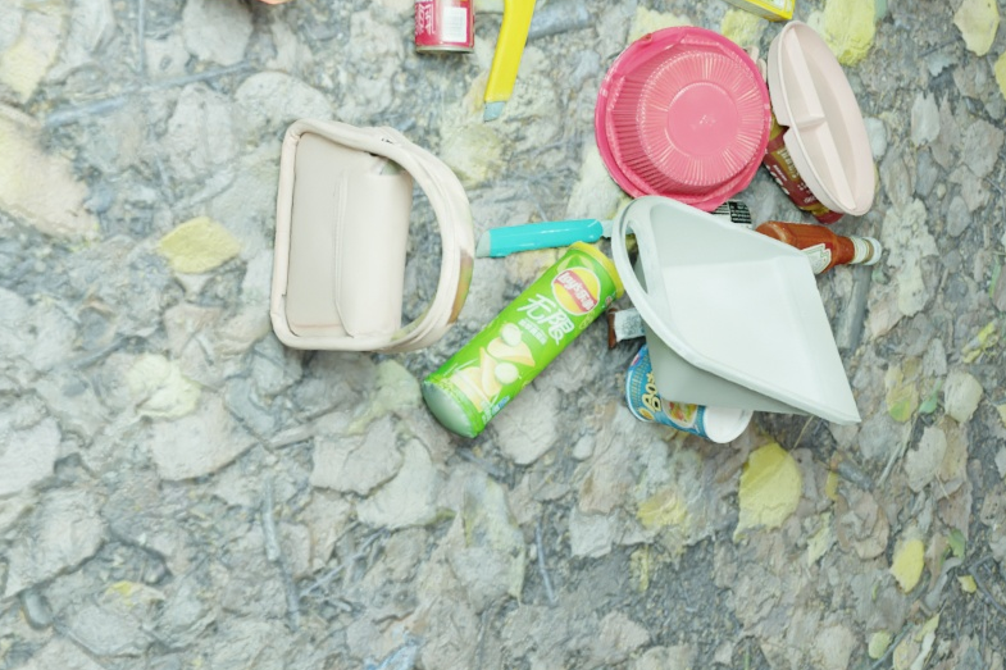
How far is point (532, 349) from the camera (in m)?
1.077
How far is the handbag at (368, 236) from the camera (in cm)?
92.1
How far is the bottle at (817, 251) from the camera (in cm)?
137.8
